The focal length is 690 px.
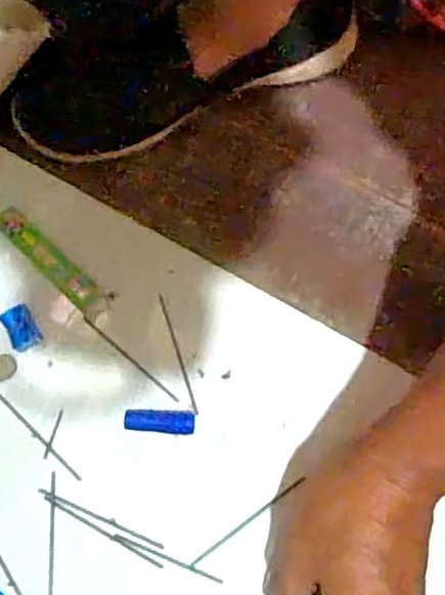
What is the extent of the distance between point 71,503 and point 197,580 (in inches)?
3.75

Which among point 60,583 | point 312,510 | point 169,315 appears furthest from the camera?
point 169,315

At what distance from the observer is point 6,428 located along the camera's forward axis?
47.2 centimetres

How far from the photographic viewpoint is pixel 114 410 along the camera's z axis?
1.550 feet

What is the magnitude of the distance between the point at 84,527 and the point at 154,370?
0.111 metres

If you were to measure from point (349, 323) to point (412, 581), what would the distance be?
18.3 cm

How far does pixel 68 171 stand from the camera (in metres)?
0.497

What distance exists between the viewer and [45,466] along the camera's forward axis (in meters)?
0.464

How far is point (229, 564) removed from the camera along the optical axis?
0.444m

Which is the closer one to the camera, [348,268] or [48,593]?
[48,593]

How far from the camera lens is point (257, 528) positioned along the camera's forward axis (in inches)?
17.63

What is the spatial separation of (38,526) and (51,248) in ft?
0.619

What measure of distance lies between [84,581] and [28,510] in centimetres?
5.8

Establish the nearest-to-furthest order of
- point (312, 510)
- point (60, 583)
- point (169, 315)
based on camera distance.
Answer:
point (312, 510) → point (60, 583) → point (169, 315)

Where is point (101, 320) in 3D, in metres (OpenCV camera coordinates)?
(-0.086, 0.016, 0.489)

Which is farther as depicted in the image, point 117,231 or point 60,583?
point 117,231

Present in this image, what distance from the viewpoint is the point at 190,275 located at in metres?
0.499

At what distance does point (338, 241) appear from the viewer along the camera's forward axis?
50.9 centimetres

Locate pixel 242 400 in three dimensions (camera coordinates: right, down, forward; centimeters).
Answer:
(1.4, 7.0, 47.1)

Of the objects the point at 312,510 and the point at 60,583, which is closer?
the point at 312,510

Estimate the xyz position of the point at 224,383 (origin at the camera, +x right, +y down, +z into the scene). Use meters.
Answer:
(0.001, 0.059, 0.476)

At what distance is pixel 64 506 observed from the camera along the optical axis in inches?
17.93

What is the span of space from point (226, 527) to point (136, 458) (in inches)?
2.92
